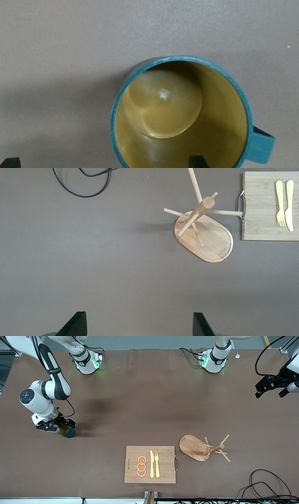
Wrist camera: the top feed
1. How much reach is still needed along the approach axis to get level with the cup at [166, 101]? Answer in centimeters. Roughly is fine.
~9 cm
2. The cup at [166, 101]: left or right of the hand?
right
